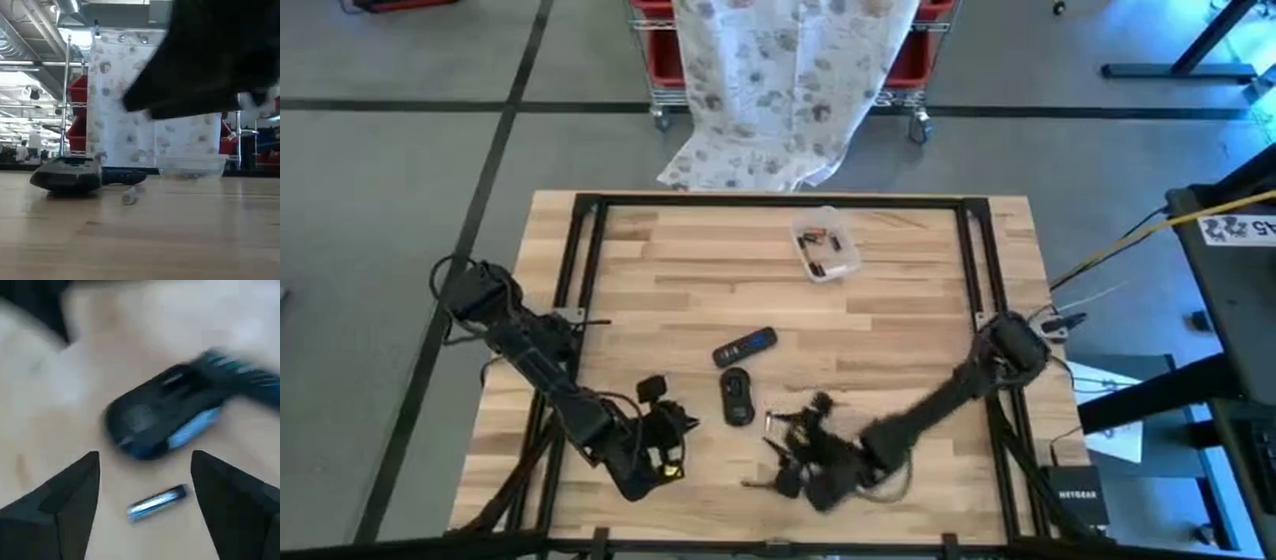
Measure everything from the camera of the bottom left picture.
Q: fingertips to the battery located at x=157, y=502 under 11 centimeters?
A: Yep.
